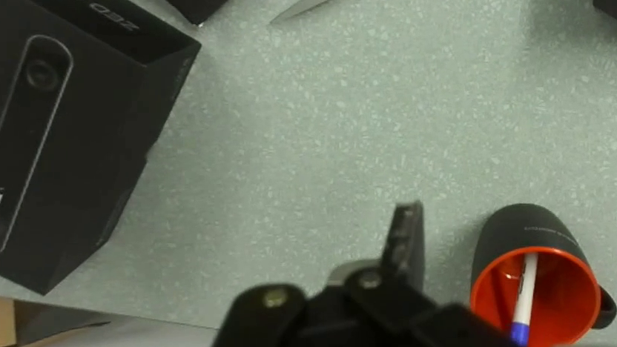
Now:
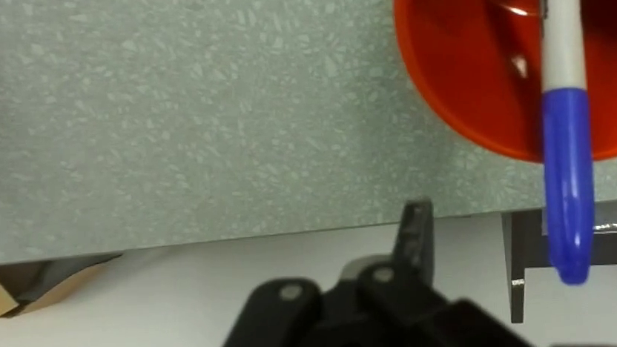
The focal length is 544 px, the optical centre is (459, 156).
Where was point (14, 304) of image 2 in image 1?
[13, 341]
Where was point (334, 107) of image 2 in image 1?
hidden
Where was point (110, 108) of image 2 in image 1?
[281, 254]
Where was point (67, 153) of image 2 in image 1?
[239, 268]
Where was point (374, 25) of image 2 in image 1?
[434, 255]
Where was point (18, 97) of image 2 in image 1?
[237, 235]
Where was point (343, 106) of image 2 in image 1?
hidden
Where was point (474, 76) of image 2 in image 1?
[488, 304]
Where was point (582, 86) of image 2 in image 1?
[529, 322]
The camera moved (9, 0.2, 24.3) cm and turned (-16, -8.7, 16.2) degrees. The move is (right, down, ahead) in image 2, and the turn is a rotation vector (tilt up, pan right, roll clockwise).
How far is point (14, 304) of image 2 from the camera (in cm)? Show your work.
Same point in image 1: (13, 341)
Lens distortion: small
Without the rotation = (13, 341) rotated by (16, 8.7, -16.2) degrees = (198, 261)
Disparity in x = 198 - 14 = 184 px
Pixels from centre = 198 - 459 = -261 px
Depth = (focal length * move right - pixels from centre * move ahead) / disparity = (544 * 9 - (-261) * 24.3) / 184 = (4896 - (-6342.3)) / 184 = 11238.3 / 184 = 61.1 cm
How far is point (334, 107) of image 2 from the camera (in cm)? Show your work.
Same point in image 1: hidden, so can't triangulate
Depth ≈ 25.0 cm
